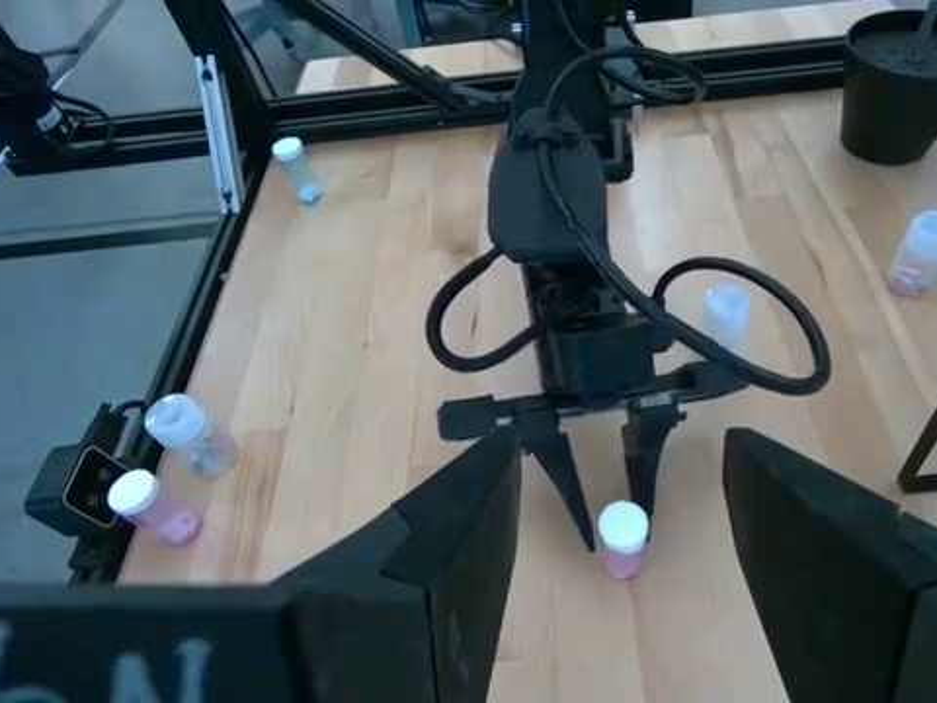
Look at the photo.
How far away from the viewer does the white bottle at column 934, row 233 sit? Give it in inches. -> 18.0 inches
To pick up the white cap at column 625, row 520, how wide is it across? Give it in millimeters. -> 26 millimeters
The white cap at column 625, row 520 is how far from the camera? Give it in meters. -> 0.340 meters
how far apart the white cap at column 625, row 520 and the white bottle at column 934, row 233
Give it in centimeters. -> 31.8 centimeters
